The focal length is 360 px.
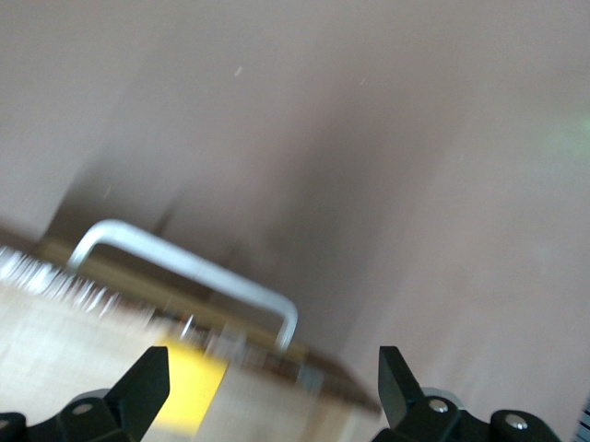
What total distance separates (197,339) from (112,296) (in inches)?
2.44

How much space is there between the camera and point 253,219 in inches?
16.29

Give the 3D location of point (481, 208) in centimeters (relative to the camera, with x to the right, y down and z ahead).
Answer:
(26.0, -2.3, 50.2)

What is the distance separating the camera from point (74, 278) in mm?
222

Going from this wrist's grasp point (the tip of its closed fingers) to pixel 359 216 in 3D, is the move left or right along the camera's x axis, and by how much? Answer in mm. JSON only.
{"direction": "right", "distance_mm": 87}

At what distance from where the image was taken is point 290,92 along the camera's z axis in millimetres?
409

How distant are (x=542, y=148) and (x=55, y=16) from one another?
0.625 metres

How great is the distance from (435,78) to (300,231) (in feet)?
0.871

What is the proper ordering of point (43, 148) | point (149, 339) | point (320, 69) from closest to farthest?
point (149, 339)
point (43, 148)
point (320, 69)

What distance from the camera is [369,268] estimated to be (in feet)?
1.517

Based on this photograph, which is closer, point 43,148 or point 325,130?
point 43,148

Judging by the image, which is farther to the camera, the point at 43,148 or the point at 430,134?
the point at 430,134

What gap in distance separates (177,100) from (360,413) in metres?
0.349

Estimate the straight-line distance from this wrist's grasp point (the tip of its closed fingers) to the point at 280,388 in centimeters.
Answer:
15.1

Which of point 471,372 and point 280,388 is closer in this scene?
point 280,388

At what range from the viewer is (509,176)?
50.9 cm

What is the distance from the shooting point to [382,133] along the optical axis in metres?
0.446

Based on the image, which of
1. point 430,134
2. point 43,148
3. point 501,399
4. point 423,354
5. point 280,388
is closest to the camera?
point 280,388

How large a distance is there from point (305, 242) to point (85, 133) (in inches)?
10.34

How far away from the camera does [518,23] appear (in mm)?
485

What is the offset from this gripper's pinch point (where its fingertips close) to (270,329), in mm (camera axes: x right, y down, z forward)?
(-23, 65, 270)

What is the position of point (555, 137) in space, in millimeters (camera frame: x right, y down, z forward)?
(382, -130, 525)

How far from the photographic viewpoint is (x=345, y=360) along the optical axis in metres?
0.467

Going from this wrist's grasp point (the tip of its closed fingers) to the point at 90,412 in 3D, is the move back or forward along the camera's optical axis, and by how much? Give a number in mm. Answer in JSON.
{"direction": "back", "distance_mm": 60}

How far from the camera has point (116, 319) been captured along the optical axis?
0.253 metres

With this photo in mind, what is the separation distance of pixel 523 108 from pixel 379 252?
11.70 inches

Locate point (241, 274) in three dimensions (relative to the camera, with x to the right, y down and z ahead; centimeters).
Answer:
(-6.6, 5.8, 41.7)
